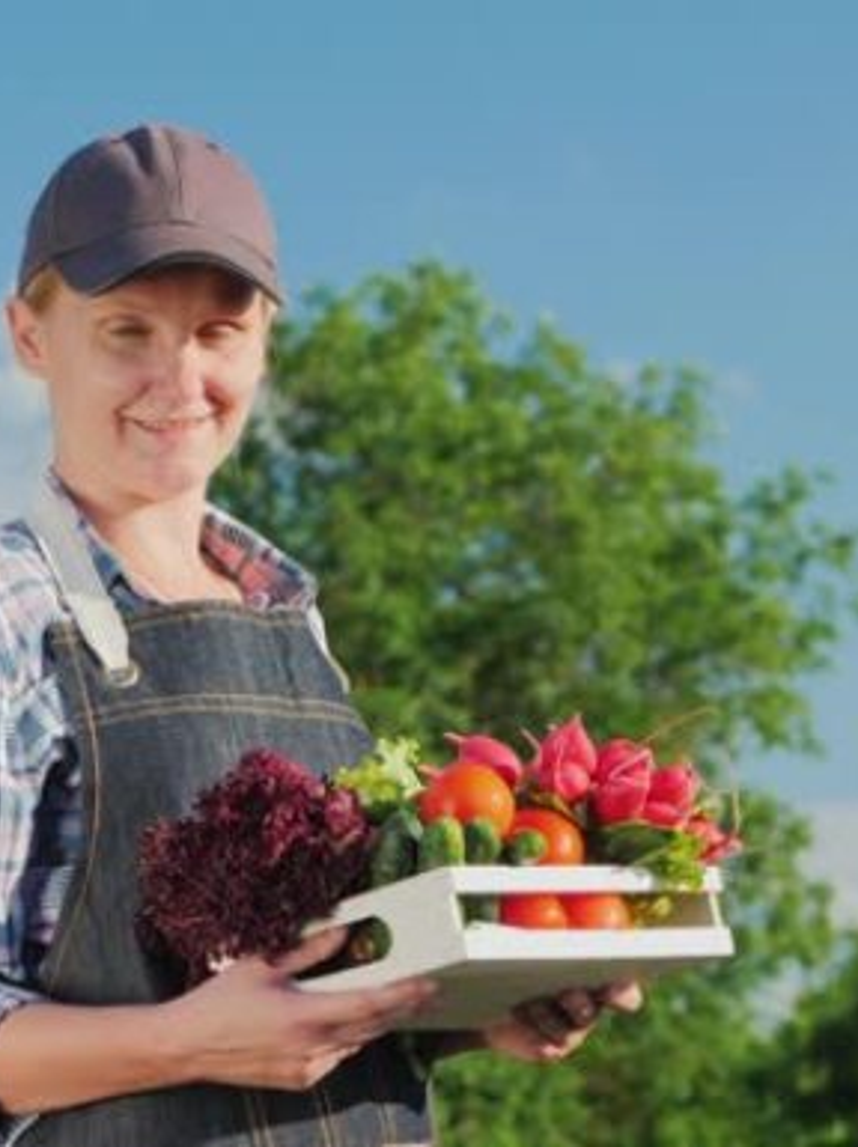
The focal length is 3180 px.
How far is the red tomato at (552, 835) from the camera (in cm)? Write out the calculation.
Endpoints: (505, 836), (585, 836)
True size ~ 7.7 cm
Size in the image = 585 - 505 = 80 px
Depth = focal length * true size / size in the image = 3180 * 7.7 / 80 = 306.1 cm
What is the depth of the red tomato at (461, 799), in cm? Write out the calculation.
Endpoints: (422, 792), (516, 812)
True size ~ 9.1 cm
Size in the image = sqrt((516 - 422)**2 + (812 - 792)**2) = 96 px
Depth = focal length * true size / size in the image = 3180 * 9.1 / 96 = 301.4 cm
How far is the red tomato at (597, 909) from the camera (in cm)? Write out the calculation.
Endpoints: (562, 911), (634, 911)
True size ~ 6.9 cm
Size in the image = 634 - 562 = 72 px
Depth = focal length * true size / size in the image = 3180 * 6.9 / 72 = 304.8 cm
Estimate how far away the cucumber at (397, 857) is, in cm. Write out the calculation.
Endpoints: (394, 818), (394, 883)
True size ~ 6.0 cm
Size in the image = 883 - 818 = 65 px
Depth = focal length * true size / size in the image = 3180 * 6.0 / 65 = 293.5 cm
